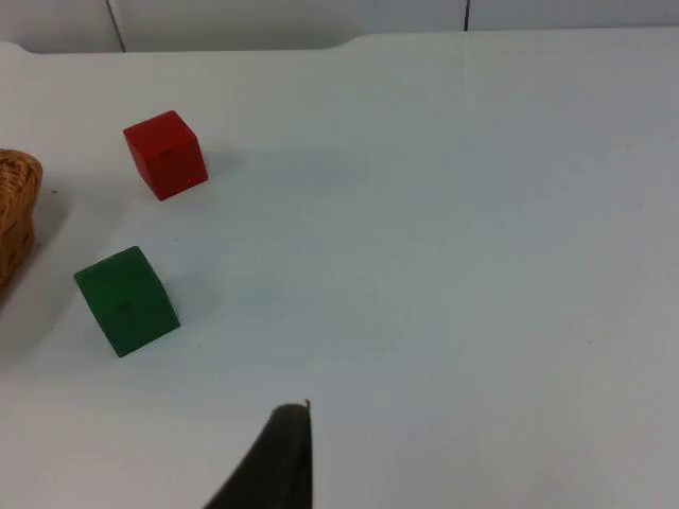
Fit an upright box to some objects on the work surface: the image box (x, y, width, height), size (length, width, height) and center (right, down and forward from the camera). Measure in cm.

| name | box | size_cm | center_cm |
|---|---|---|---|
| green cube | [74, 246, 105, 111] | [4.8, 4.8, 5.1] | [-15.2, 3.7, 46.8] |

